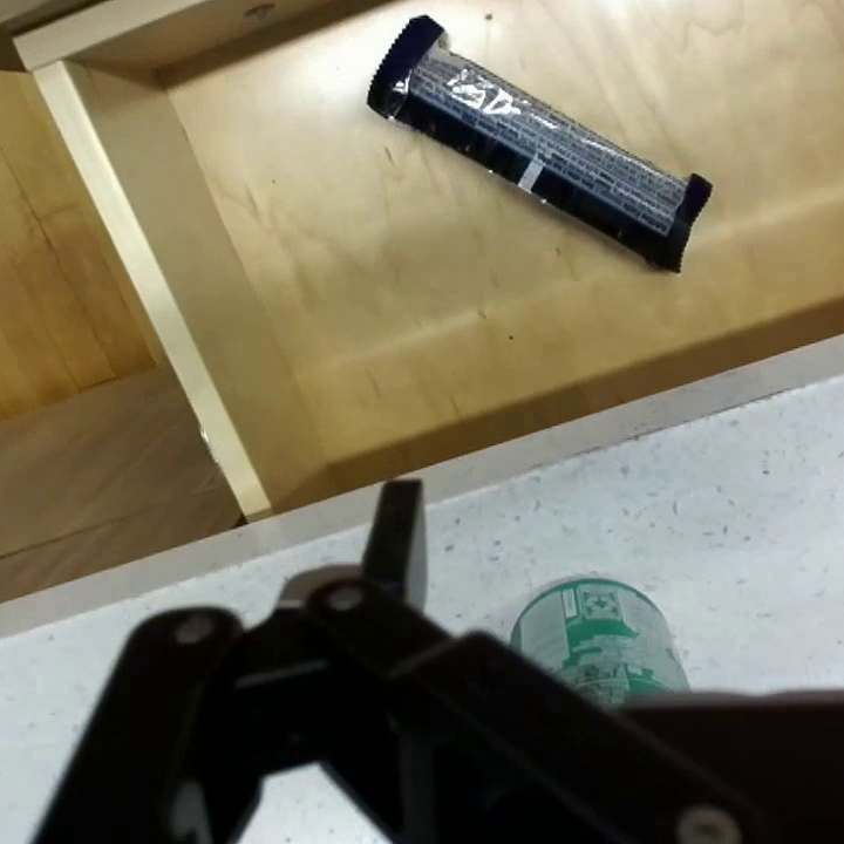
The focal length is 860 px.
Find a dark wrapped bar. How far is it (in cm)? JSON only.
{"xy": [544, 148], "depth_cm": 37.3}
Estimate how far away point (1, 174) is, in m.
1.099
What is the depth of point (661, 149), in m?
0.396
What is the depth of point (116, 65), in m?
0.338
